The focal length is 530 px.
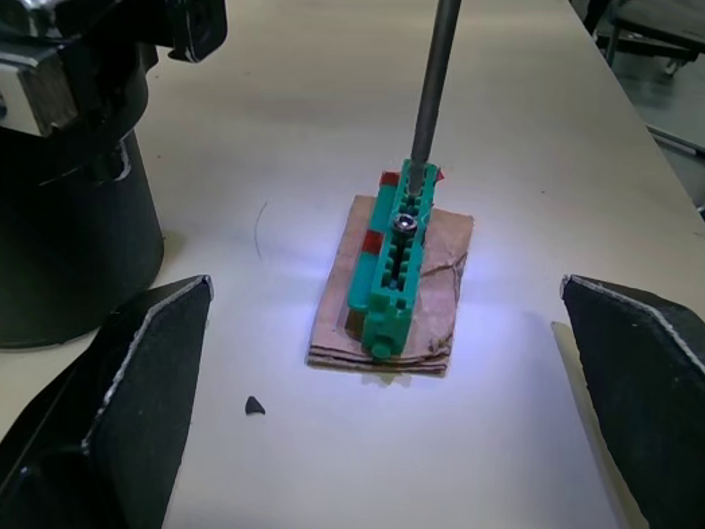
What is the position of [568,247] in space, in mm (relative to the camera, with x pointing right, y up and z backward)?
(54, 4, -133)

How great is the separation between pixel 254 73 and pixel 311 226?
0.084 metres

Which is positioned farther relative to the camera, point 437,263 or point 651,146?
point 651,146

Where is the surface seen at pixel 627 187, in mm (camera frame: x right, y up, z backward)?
(79, 22, -154)

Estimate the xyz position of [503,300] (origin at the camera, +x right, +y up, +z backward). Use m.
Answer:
(0.034, -0.008, -0.119)

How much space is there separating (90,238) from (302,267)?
4.6 cm

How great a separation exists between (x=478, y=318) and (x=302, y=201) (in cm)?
5.4

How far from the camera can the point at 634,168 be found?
161 mm

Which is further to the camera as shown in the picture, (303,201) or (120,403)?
(303,201)

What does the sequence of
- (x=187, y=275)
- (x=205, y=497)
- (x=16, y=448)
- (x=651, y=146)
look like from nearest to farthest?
(x=16, y=448), (x=205, y=497), (x=187, y=275), (x=651, y=146)

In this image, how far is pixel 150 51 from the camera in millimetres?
79

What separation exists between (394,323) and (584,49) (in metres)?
0.182

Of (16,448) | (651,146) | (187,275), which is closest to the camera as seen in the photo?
(16,448)

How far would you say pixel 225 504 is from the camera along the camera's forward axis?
85 millimetres

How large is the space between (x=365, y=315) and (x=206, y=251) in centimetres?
4.2

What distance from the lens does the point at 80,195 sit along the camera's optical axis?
0.085 m

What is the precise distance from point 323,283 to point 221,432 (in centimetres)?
4.0

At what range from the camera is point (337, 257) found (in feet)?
0.405

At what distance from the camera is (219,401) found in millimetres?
97

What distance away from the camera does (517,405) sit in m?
0.101

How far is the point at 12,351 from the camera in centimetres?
10.2

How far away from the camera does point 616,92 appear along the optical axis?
19.5 centimetres
